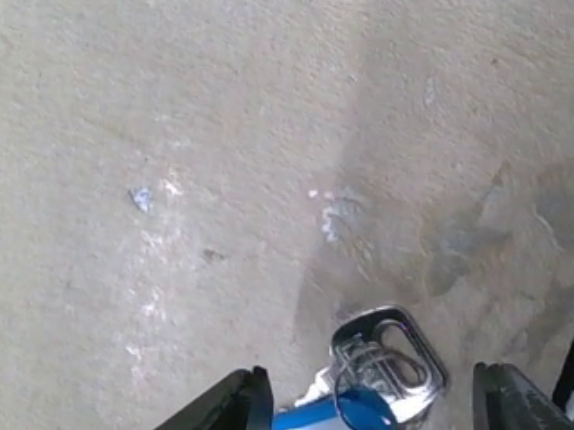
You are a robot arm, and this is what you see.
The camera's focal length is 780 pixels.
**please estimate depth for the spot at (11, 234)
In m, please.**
0.188 m

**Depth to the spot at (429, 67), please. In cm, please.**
15.1 cm

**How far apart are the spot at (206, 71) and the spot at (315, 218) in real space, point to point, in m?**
0.038 m

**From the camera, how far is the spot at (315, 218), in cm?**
16.5 cm

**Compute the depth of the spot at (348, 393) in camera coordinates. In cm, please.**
16.7 cm

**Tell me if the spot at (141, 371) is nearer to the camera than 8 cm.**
No

